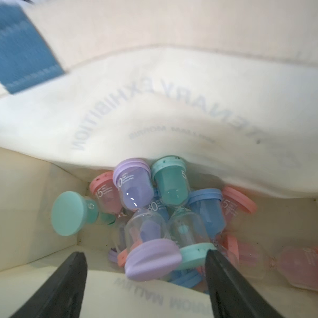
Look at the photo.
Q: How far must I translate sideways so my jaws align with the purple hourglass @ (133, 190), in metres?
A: left by 0.013 metres
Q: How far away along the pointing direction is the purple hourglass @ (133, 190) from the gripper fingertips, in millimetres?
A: 82 millimetres
